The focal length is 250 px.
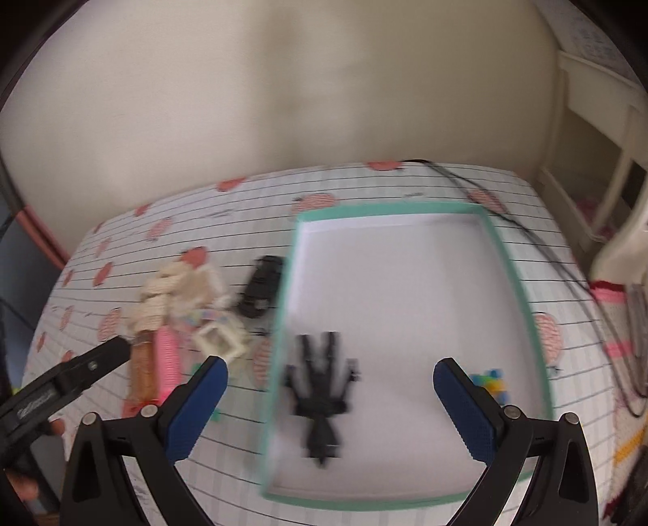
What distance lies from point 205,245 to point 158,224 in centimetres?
18.7

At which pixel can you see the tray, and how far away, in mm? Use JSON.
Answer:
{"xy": [522, 299], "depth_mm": 191}

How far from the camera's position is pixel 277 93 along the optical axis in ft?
1.072

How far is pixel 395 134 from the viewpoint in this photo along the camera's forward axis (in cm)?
37.9

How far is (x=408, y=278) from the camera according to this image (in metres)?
0.251

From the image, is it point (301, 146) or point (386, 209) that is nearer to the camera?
point (386, 209)

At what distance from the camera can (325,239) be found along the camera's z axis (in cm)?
29.9

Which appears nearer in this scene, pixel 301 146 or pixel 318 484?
pixel 318 484

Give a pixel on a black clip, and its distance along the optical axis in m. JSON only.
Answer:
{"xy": [320, 388], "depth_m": 0.180}

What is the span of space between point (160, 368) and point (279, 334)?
142 millimetres

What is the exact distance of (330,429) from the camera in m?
0.161

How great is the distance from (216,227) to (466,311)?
373 millimetres

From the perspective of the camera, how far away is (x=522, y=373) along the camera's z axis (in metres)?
0.164

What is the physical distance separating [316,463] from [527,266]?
1.059 ft

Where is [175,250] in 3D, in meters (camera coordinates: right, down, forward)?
(-0.250, -0.041, 0.356)

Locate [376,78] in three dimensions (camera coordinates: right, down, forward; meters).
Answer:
(0.081, -0.318, 0.302)

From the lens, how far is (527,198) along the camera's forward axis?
0.989 feet

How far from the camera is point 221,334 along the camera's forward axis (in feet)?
0.722

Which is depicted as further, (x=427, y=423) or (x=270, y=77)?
(x=270, y=77)
